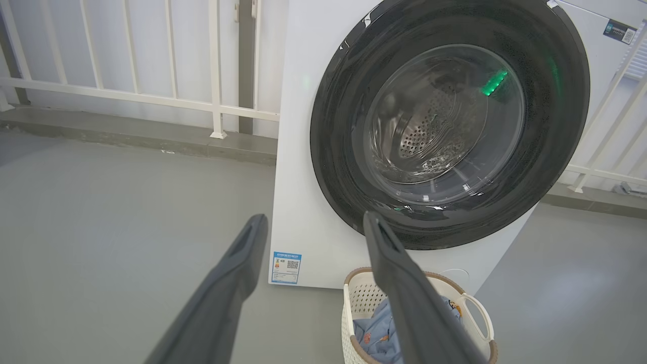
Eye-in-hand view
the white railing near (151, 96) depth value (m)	1.093
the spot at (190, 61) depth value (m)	1.041
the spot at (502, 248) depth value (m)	0.584
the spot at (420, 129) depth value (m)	0.473
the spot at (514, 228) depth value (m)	0.555
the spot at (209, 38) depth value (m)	0.995
